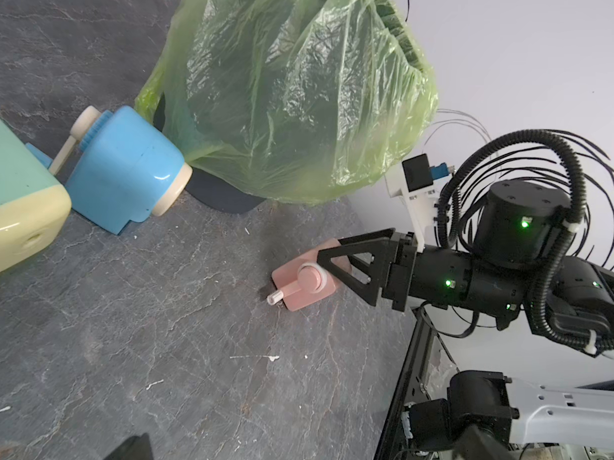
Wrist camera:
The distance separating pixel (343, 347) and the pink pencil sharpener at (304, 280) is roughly 14 centimeters.
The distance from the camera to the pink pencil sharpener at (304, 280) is 38 centimeters.
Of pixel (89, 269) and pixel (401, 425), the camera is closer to pixel (89, 269).
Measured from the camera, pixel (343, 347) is 47 centimeters away.
